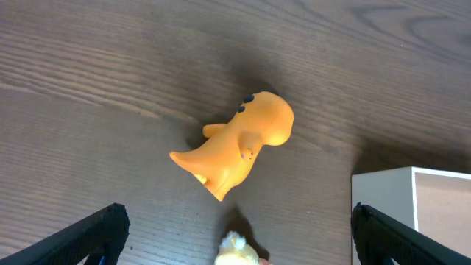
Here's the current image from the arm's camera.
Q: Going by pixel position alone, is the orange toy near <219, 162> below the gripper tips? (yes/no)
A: no
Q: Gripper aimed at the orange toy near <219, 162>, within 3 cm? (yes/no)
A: no
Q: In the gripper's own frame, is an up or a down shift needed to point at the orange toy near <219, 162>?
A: down
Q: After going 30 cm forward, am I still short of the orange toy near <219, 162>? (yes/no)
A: no
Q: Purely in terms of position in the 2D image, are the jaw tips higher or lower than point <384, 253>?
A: higher
